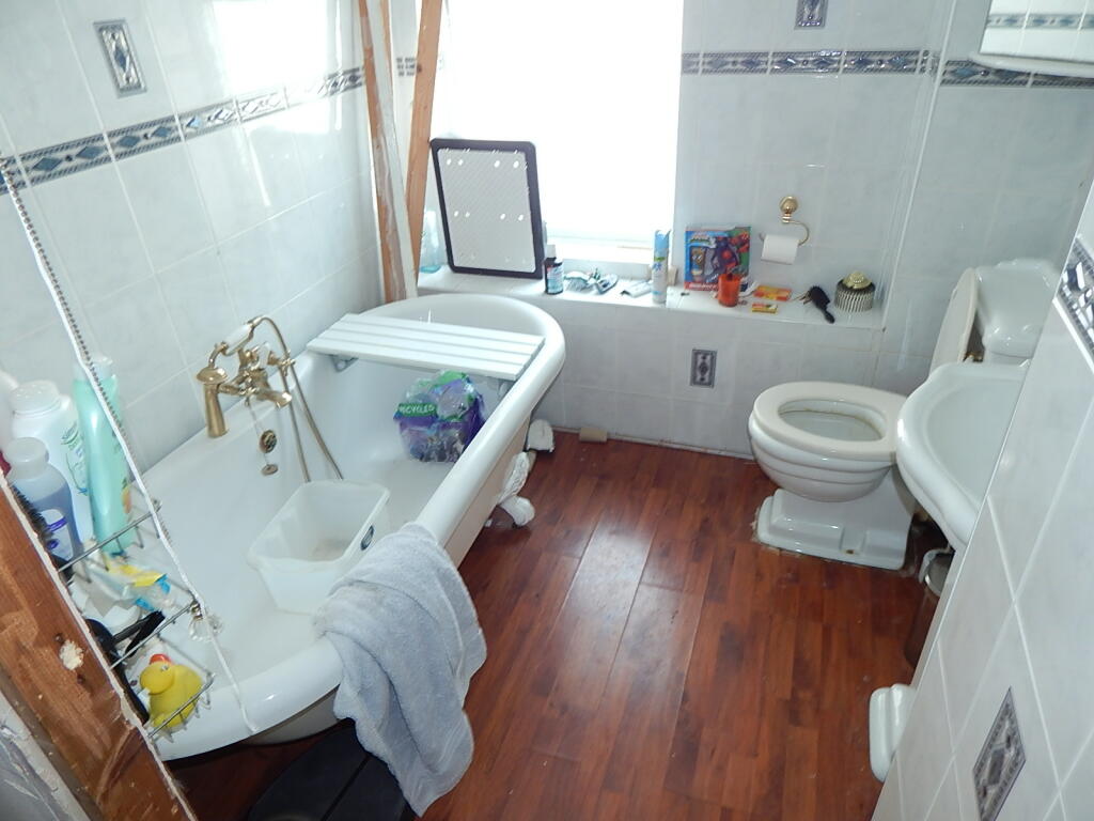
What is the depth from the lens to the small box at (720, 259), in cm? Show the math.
Edge pixels: (684, 258), (750, 258)
Physical size across the line of sight ≈ 22.3 cm
Size in pixels = 750 − 684 = 66 px
Focal length ≈ 690 px
Distance from the camera = focal length × physical size / size in pixels = 690 × 22.3 / 66 = 233.1 cm
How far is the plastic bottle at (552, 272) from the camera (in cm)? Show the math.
Edge pixels: (552, 243), (554, 294)
Physical size across the line of sight ≈ 17.7 cm
Size in pixels = √((554 − 552)² + (294 − 243)²) = 51 px
Distance from the camera = focal length × physical size / size in pixels = 690 × 17.7 / 51 = 239.5 cm
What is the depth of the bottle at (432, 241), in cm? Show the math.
Edge pixels: (433, 210), (430, 273)
Physical size across the line of sight ≈ 23.5 cm
Size in pixels = √((433 − 430)² + (273 − 210)²) = 63 px
Distance from the camera = focal length × physical size / size in pixels = 690 × 23.5 / 63 = 257.4 cm
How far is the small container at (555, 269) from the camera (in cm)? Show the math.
Edge pixels: (552, 243), (554, 294)
Physical size across the line of sight ≈ 17.7 cm
Size in pixels = √((554 − 552)² + (294 − 243)²) = 51 px
Distance from the camera = focal length × physical size / size in pixels = 690 × 17.7 / 51 = 239.5 cm
